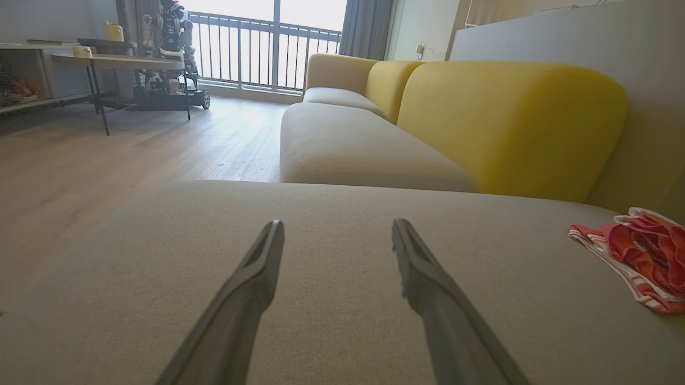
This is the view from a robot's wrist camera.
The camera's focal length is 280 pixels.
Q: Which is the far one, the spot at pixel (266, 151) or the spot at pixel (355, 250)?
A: The spot at pixel (266, 151)
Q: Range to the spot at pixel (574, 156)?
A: 0.8 m
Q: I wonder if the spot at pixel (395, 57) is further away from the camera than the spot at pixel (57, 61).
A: Yes
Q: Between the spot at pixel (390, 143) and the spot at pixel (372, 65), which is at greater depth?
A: The spot at pixel (372, 65)
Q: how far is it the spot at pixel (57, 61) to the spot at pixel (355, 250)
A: 2.4 m
